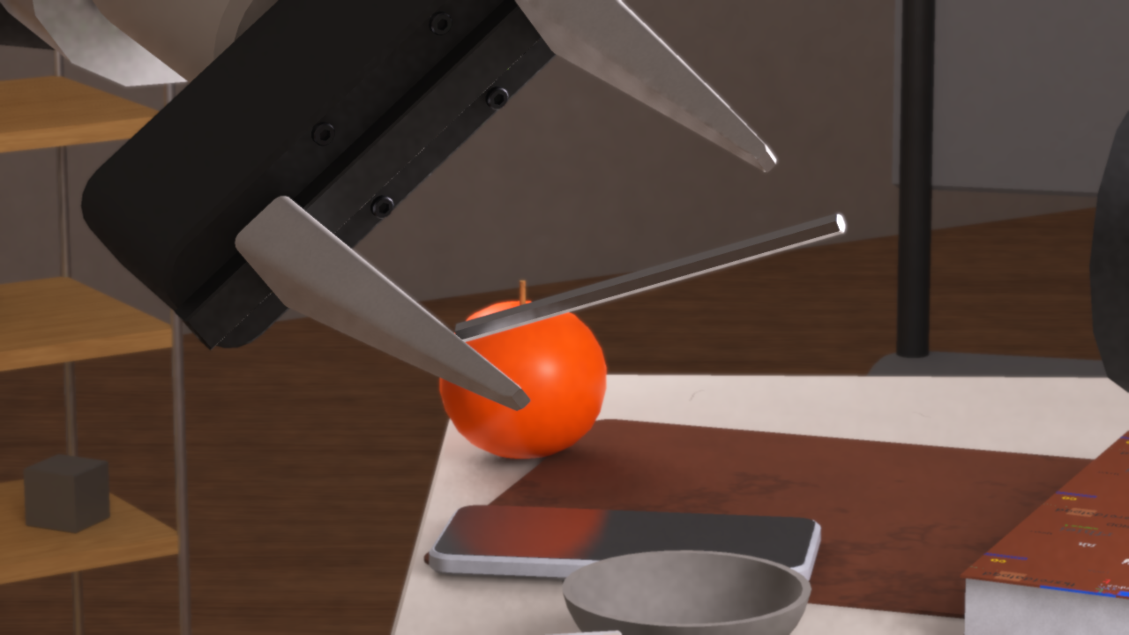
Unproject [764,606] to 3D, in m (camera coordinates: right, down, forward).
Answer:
(0.071, 0.103, 1.303)

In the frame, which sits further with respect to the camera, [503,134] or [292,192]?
[503,134]

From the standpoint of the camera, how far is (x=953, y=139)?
3.074 meters

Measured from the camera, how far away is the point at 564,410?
1.510 m

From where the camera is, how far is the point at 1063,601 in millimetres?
1285

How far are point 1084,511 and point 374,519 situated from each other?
114.81 inches

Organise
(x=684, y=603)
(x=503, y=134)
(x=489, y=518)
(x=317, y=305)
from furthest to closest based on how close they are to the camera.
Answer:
(x=503, y=134), (x=489, y=518), (x=684, y=603), (x=317, y=305)

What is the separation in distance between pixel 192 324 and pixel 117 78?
13.6cm

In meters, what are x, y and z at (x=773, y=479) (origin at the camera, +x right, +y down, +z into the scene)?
(0.086, 0.067, 1.506)

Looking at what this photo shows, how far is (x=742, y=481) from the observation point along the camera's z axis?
150.4 centimetres

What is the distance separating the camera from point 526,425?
150.8 cm

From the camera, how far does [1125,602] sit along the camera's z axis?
1275 mm

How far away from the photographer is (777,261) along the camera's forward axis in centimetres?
557.8

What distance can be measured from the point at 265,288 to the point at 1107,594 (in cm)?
58.0

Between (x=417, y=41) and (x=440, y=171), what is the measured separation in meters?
4.544

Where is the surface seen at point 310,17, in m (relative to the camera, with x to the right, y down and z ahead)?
(-0.055, -0.065, 0.786)

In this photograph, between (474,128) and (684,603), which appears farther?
(684,603)

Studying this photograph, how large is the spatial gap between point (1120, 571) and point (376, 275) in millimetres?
627

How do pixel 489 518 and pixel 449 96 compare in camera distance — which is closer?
pixel 449 96

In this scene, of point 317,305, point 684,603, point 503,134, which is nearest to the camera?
point 317,305

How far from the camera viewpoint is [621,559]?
4.309ft

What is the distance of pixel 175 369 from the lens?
9.598ft

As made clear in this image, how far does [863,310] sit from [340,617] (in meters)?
1.556
